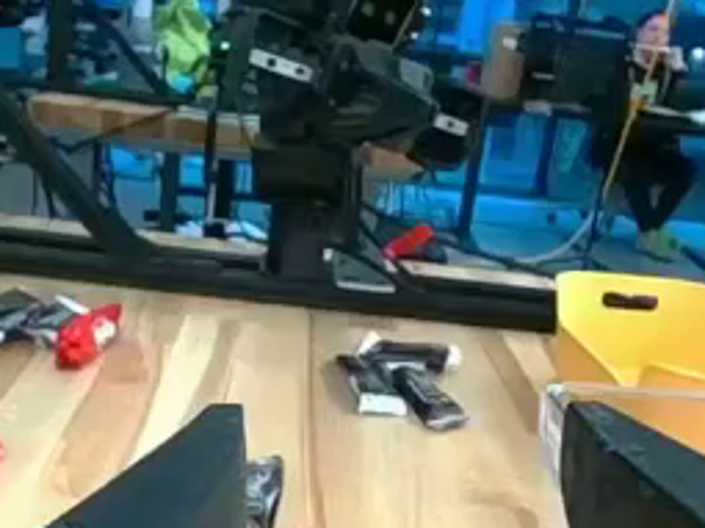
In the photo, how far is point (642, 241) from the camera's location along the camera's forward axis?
4.63 m

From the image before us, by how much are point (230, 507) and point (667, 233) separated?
16.029ft

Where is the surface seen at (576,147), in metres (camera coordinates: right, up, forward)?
(1.093, 0.565, 4.441)

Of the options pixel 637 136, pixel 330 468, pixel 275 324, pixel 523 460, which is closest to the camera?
pixel 330 468

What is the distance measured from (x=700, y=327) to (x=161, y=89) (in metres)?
1.60

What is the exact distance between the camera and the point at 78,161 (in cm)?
189.0

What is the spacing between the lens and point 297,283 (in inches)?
30.20

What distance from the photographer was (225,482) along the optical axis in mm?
86

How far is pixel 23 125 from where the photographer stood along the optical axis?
0.71 metres

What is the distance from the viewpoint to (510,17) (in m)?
4.43

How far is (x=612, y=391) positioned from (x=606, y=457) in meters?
0.45

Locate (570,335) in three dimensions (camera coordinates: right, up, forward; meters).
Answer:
(0.152, -0.050, 0.629)

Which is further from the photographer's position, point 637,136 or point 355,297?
point 637,136

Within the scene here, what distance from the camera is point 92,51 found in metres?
2.09

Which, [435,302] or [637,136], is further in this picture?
[637,136]

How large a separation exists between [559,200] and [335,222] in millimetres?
3891

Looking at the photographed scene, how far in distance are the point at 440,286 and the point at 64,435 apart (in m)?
0.40

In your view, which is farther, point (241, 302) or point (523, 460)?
point (241, 302)

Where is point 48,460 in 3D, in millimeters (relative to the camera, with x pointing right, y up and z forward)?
(-160, -103, 468)

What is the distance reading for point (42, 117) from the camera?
1884 mm

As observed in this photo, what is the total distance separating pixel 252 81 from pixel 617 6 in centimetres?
432.8

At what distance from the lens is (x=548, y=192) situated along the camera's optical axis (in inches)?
176.72

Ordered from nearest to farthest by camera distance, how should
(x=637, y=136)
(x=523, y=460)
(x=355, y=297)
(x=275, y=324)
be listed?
(x=523, y=460) → (x=275, y=324) → (x=355, y=297) → (x=637, y=136)
